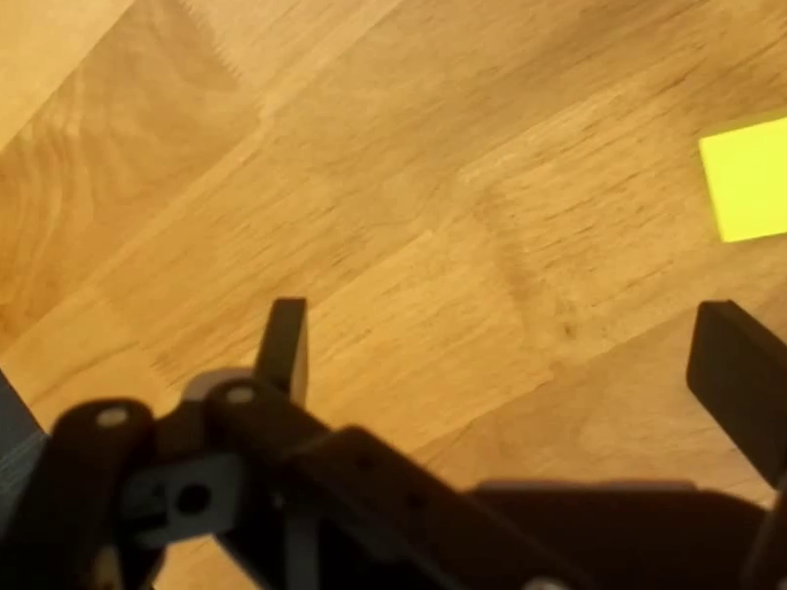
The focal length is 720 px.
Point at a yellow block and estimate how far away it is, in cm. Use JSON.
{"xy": [758, 156], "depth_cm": 21.1}
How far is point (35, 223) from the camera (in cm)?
36.4
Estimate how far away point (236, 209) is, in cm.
31.8
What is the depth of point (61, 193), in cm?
35.2
